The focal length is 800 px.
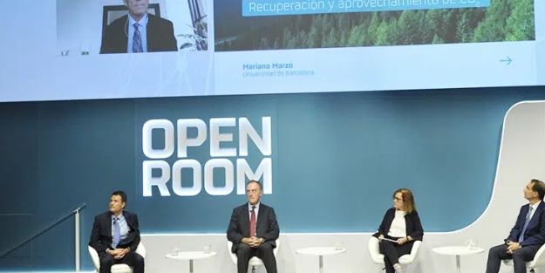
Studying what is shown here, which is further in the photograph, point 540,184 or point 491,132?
point 491,132

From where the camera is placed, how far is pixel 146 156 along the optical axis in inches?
341

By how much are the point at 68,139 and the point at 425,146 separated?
3810 millimetres

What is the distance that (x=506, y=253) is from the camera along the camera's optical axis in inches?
269

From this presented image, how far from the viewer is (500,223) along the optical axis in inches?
308

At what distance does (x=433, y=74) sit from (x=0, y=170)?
4.75 metres

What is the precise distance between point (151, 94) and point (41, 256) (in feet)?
6.56

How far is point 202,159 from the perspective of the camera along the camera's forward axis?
8.59 m

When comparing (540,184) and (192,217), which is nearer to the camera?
(540,184)

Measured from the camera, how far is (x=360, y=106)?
8339mm

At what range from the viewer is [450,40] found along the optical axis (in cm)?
749

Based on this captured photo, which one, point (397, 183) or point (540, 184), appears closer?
point (540, 184)

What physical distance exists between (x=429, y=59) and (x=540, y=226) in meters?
1.86

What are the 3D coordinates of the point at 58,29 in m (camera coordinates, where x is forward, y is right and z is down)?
(8.07, -2.11, -1.06)

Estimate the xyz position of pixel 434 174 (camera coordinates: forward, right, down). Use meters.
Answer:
(8.20, 1.67, 0.40)

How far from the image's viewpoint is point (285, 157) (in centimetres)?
846

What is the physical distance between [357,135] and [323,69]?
3.21 ft

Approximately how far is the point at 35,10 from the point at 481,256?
505cm

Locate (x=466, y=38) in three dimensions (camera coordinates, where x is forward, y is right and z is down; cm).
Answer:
(747, 182, -92)

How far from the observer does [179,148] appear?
8610 millimetres

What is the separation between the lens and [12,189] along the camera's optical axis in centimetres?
885
